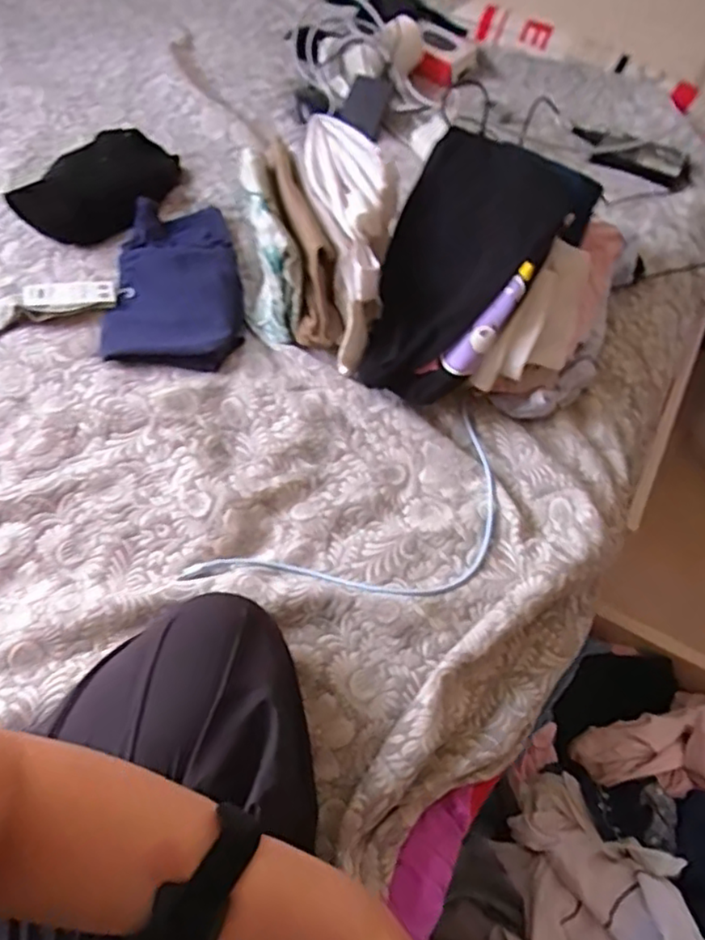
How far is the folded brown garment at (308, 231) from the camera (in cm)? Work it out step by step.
Edges: (280, 139), (314, 348)
Physical size ≈ 25.7 cm
Size in pixels = √((314 - 280)² + (348 - 139)²) = 212 px
Focal length ≈ 650 px
Distance = focal length × physical size / size in pixels = 650 × 25.7 / 212 = 78.8 cm
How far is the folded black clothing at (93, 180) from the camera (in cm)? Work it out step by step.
Edges: (36, 231), (161, 147)
Physical size ≈ 21.0 cm
Size in pixels = √((161 - 36)² + (231 - 147)²) = 151 px
Distance = focal length × physical size / size in pixels = 650 × 21.0 / 151 = 90.4 cm
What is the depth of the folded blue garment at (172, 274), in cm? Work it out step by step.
Edges: (152, 201), (152, 364)
Physical size ≈ 21.0 cm
Size in pixels = 364 - 201 = 163 px
Distance = focal length × physical size / size in pixels = 650 × 21.0 / 163 = 83.7 cm
